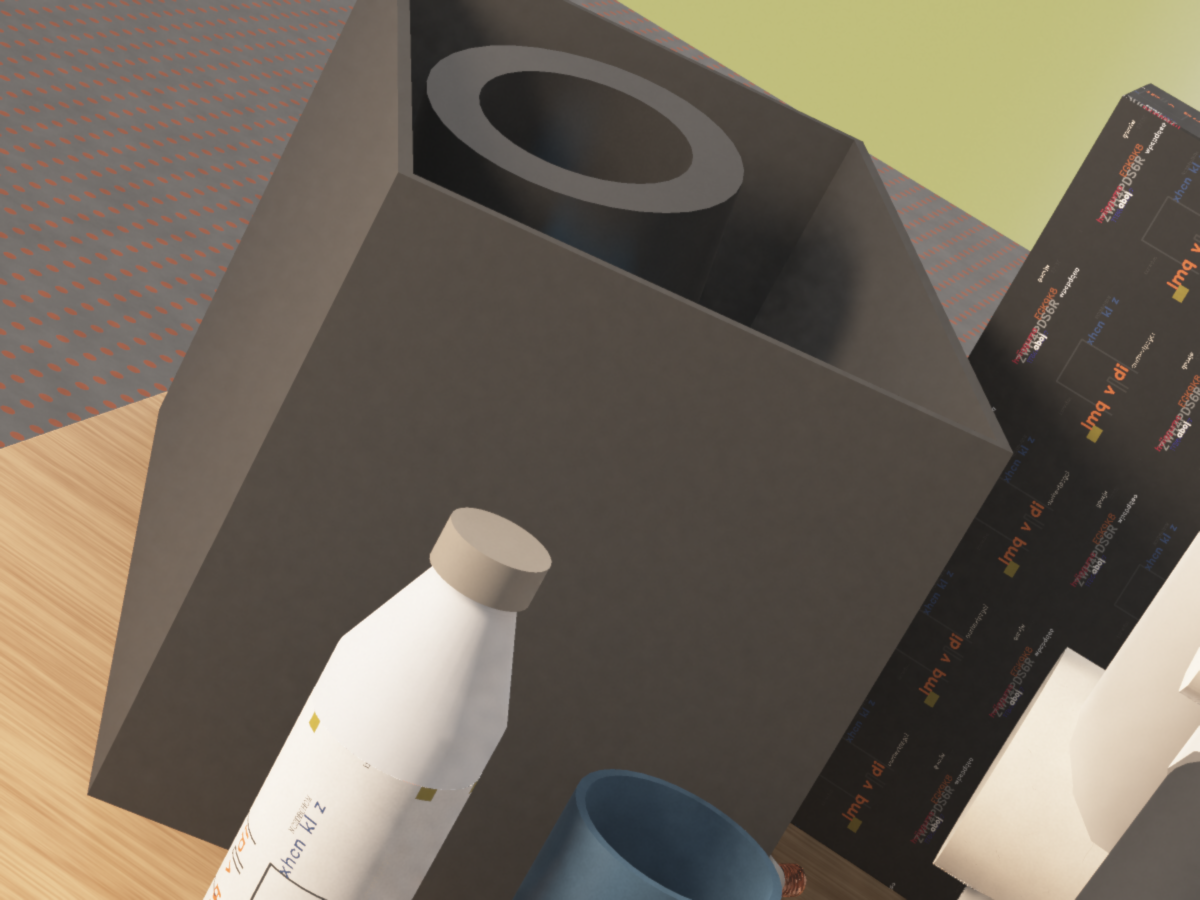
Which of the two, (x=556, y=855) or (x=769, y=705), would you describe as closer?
(x=556, y=855)

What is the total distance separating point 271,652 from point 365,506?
0.182 feet

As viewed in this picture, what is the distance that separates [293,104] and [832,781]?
3.044 metres

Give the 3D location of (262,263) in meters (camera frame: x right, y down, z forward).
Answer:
(-0.119, -0.066, 1.030)

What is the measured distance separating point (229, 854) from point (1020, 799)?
242 millimetres

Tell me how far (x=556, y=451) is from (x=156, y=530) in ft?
0.675

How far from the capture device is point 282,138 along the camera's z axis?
387.7cm

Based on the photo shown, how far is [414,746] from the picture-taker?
0.775 metres

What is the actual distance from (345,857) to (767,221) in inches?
16.74

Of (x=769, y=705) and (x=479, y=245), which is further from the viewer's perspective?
(x=769, y=705)

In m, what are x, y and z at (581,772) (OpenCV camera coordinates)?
(-0.006, 0.099, 0.893)

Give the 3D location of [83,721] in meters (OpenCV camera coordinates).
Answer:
(-0.163, 0.086, 0.921)

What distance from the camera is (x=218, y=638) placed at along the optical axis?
0.866 meters

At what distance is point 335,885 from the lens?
79.1cm

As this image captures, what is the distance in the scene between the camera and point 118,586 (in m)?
1.012

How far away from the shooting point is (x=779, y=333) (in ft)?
3.656

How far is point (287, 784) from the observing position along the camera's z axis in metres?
0.793

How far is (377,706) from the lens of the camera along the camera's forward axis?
774 mm

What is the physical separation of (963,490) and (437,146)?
0.221m

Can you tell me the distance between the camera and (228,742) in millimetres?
880
